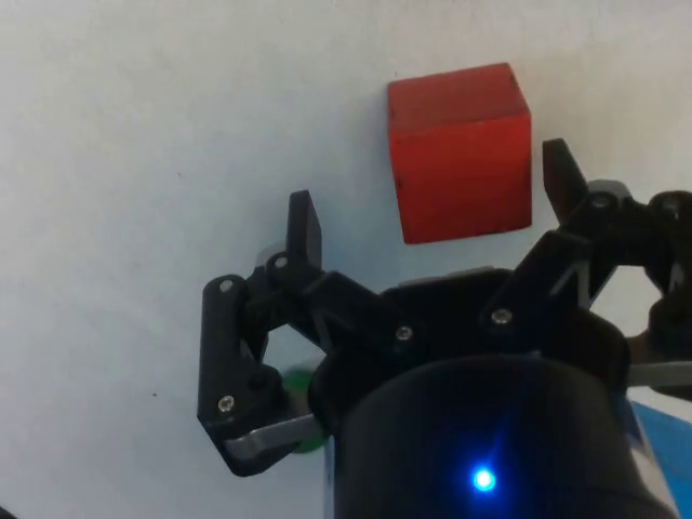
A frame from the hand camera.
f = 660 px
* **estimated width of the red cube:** 1.9 in
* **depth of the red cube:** 9.1 in
